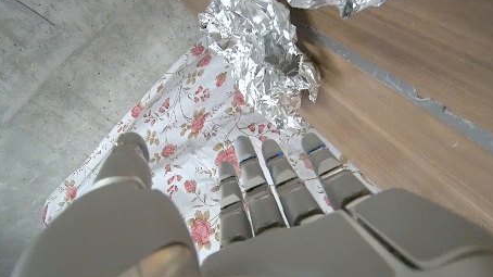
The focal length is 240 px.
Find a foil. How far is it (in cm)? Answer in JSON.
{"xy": [290, 74], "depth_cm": 34.8}
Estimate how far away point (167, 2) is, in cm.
87.7
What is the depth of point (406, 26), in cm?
19.5
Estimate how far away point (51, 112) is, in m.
0.888
